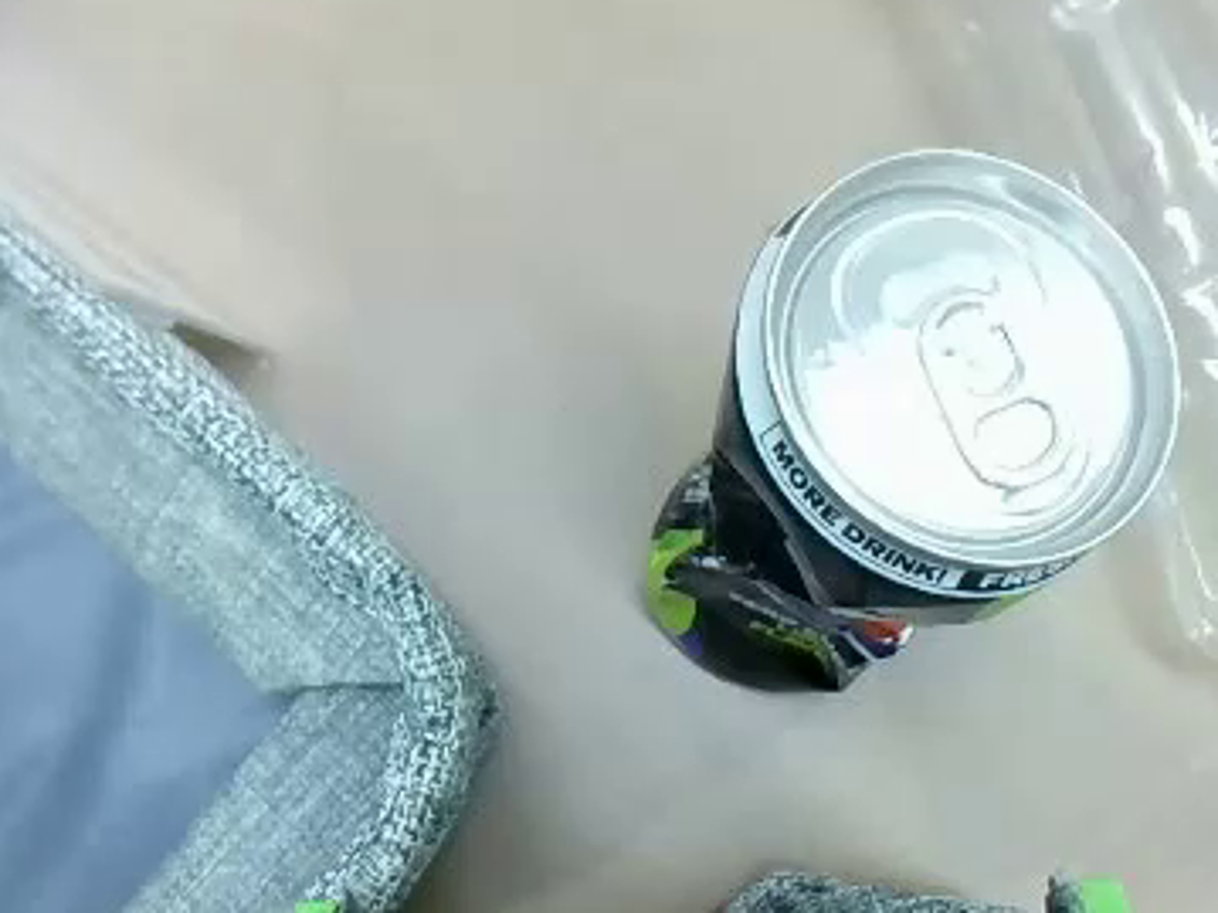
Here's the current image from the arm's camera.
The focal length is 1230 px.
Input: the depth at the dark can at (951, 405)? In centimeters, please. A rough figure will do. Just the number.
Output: 14
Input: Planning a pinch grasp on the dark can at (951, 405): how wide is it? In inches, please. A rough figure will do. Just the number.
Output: 2
